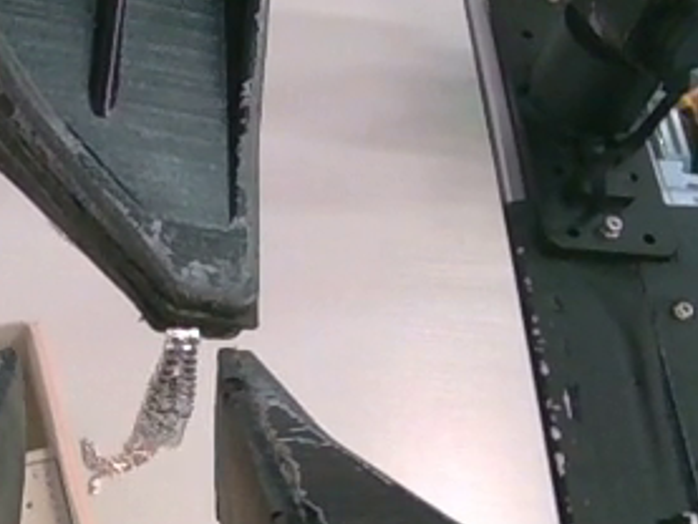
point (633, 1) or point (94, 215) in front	Point (94, 215)
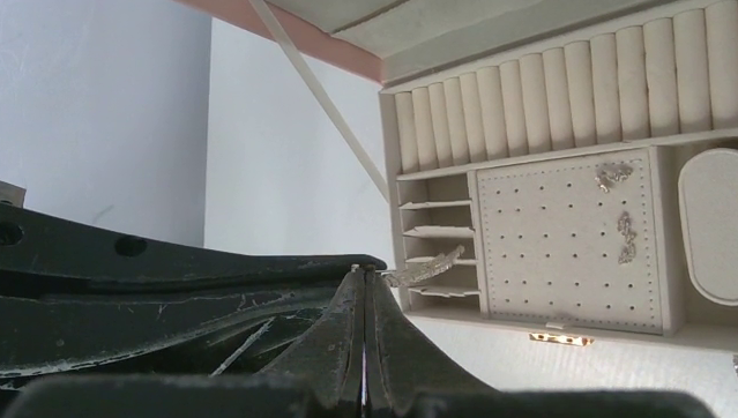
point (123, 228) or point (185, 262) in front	Point (185, 262)
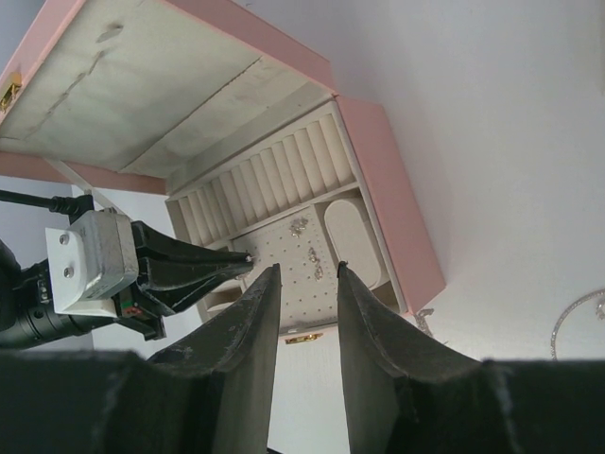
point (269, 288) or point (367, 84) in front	Point (269, 288)
